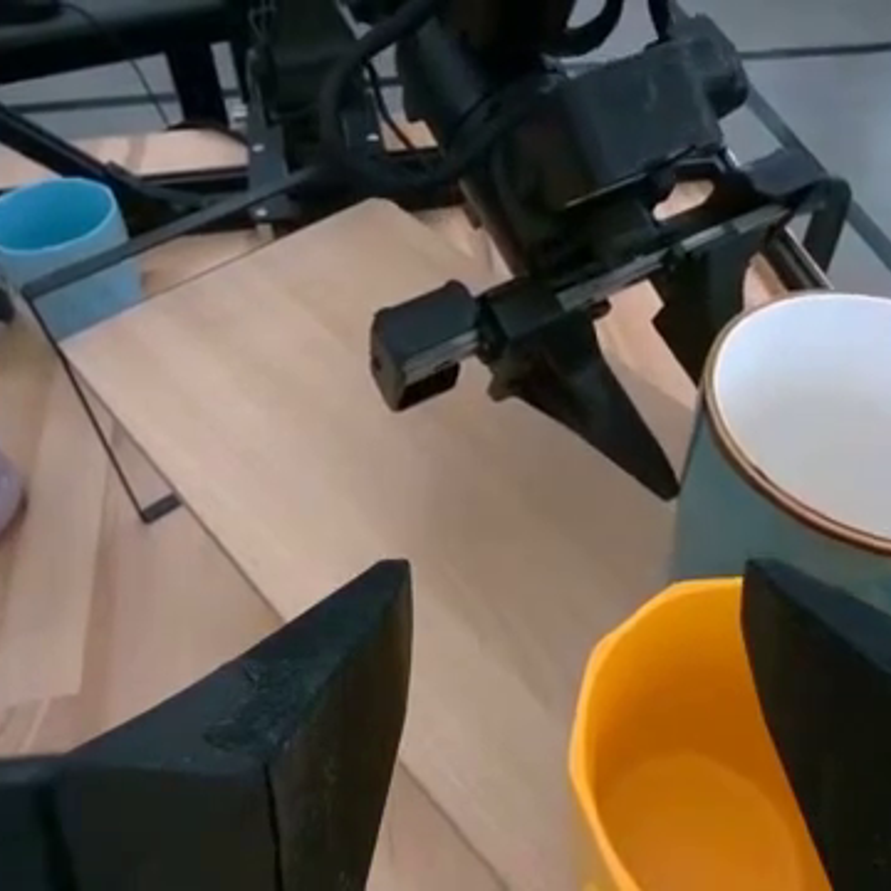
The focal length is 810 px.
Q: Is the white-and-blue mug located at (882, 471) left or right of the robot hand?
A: Easy: right.
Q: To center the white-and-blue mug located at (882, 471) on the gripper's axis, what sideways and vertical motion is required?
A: Shift 8.3 centimetres to the right and 2.0 centimetres down.
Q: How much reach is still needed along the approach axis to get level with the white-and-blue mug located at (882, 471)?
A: Around 9.3 centimetres to go.
